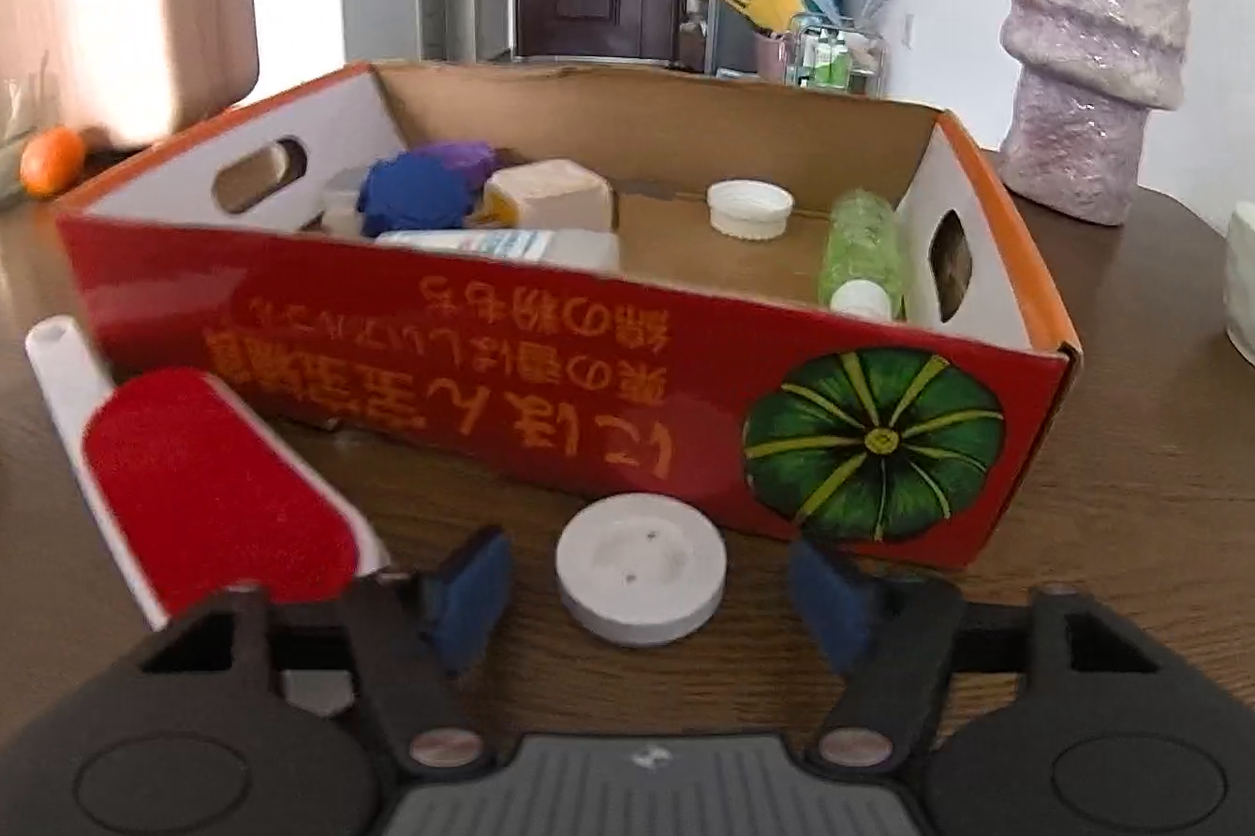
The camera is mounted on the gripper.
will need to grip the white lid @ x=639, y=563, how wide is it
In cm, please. 3.8 centimeters
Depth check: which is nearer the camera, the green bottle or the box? the box
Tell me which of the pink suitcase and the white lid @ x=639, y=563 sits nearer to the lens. the white lid
